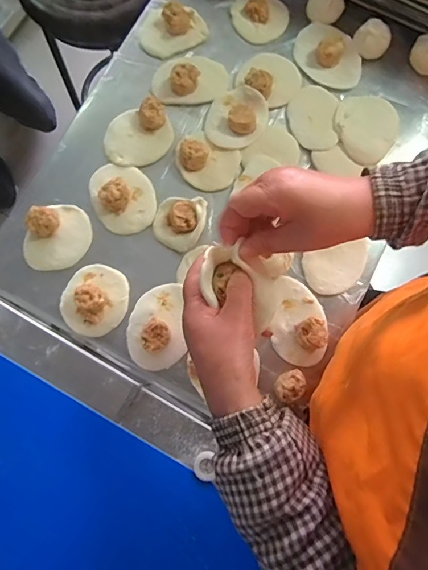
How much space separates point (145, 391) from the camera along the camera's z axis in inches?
20.62

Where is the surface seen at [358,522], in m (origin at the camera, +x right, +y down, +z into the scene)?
(0.085, 0.140, 0.251)

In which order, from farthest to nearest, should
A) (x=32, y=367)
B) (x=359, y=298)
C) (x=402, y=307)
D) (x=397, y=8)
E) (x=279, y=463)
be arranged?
(x=397, y=8), (x=359, y=298), (x=32, y=367), (x=402, y=307), (x=279, y=463)

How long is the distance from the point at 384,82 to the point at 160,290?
1.514 feet

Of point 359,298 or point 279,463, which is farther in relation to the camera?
point 359,298

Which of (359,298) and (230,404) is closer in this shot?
(230,404)

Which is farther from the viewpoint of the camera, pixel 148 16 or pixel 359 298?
pixel 148 16

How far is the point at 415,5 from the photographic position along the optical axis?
62.6cm

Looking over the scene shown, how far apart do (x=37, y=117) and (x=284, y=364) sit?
114.0 centimetres

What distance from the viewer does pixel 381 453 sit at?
25.4cm

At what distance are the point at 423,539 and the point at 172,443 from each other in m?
0.350

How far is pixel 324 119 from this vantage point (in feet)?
2.043

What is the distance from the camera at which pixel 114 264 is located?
58.7 centimetres

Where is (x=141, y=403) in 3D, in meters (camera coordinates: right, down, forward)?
(-0.088, 0.144, 0.520)

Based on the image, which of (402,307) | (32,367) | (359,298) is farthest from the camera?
(359,298)

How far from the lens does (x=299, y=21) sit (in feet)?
2.178

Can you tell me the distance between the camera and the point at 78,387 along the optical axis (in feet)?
1.699

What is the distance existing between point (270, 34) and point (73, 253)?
0.448m

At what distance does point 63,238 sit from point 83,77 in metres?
0.935

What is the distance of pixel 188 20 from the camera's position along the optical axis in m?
0.652

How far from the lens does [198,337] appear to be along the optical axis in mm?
348

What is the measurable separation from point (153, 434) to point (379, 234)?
34.6cm

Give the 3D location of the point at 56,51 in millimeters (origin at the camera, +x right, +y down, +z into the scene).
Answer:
(-396, -587, 1072)
